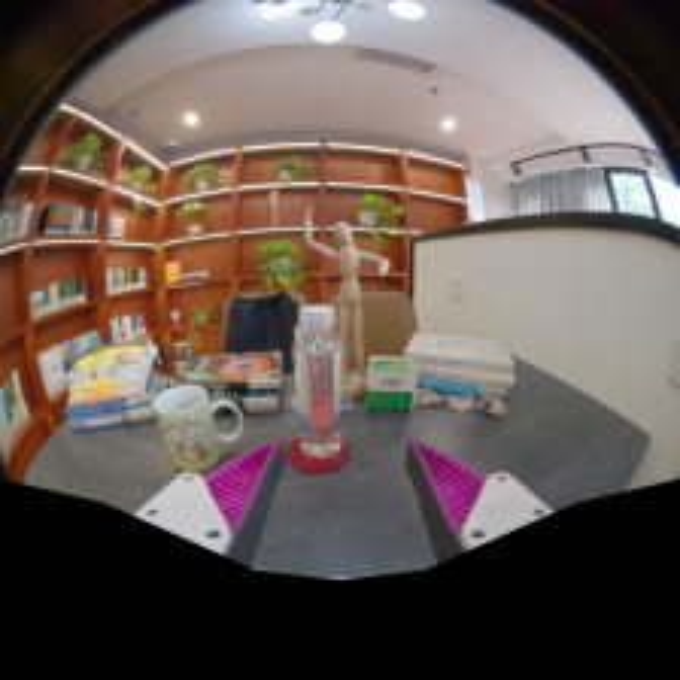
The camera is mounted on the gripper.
Q: With x counting up from the image's left edge, would assigning the white bottle near (317, 344)'s x to the cream mug near (186, 411) by mistake give an x that is too small or too large?
A: too large B: too small
A: A
Q: In the horizontal range covered by the cream mug near (186, 411) and the white bottle near (317, 344), is the cream mug near (186, 411) at the right or left end?
A: right B: left
A: B
